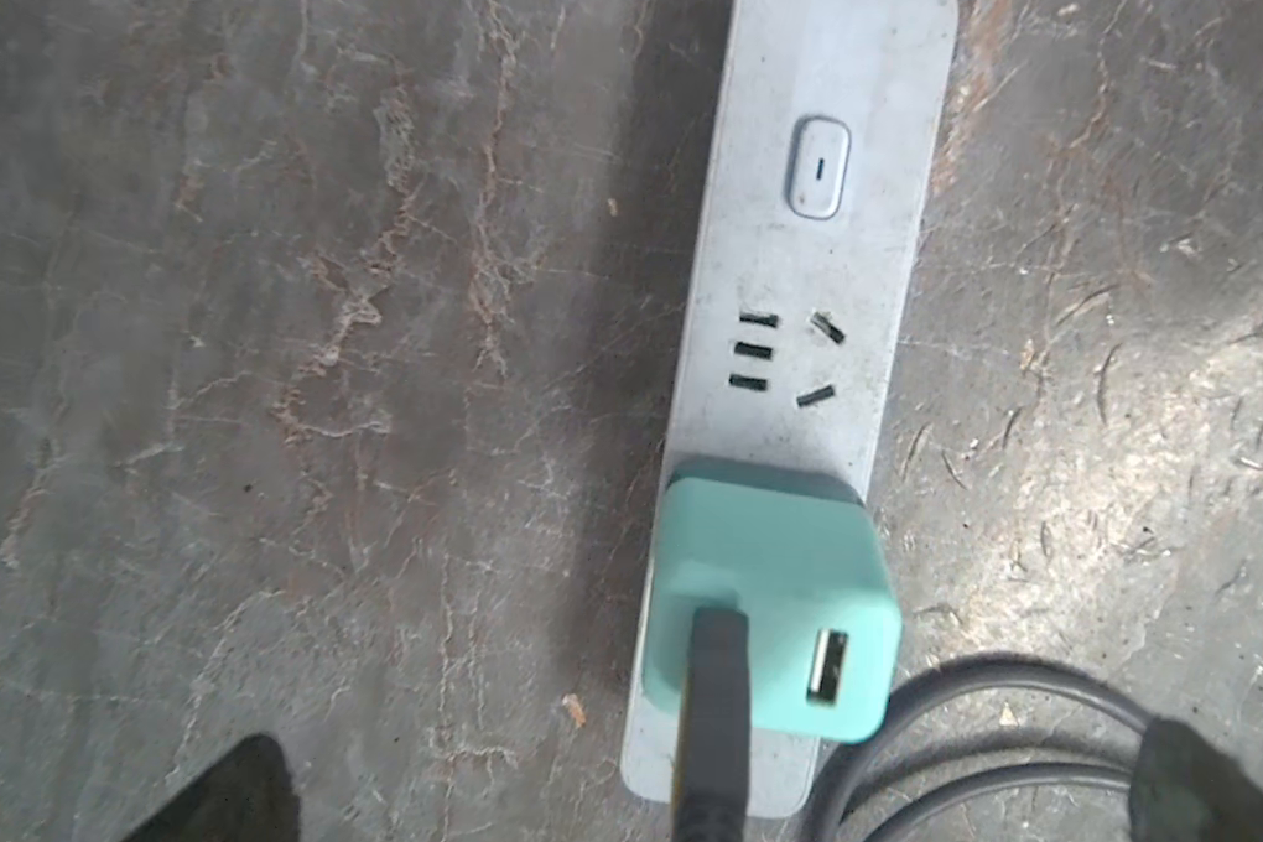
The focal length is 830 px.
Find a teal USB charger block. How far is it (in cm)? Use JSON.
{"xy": [764, 544], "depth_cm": 14.2}
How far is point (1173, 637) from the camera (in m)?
0.212
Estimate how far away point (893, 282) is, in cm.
16.9
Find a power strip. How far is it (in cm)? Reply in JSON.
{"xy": [847, 27], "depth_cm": 16.1}
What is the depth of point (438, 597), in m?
0.210
